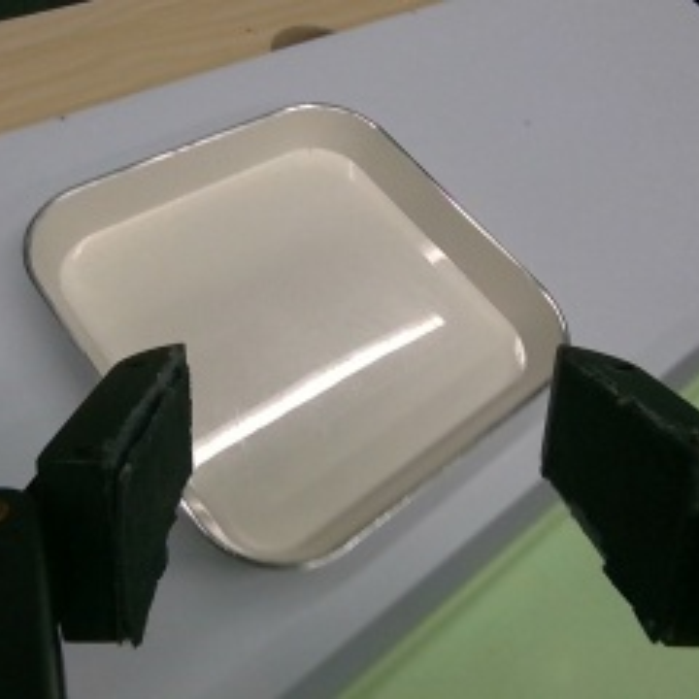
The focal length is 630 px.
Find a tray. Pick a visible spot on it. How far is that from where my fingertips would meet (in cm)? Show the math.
Where the fingertips would meet: pixel (368, 391), depth ≈ 11.4 cm
Tray: pixel (275, 249), depth ≈ 24.7 cm
Ahead = object depth - fingertip depth = 24.7 - 11.4 = 13.3 cm
Right of the fingertips ≈ -2.5 cm
Down from the fingertips ≈ -4.7 cm
Straight-line distance = √(ahead² + right² + down²) = √(13.3² + (-2.5)² + (-4.7)²) = 14.3 cm
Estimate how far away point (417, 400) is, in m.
0.224
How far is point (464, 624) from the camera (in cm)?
18.3
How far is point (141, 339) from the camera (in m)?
0.217
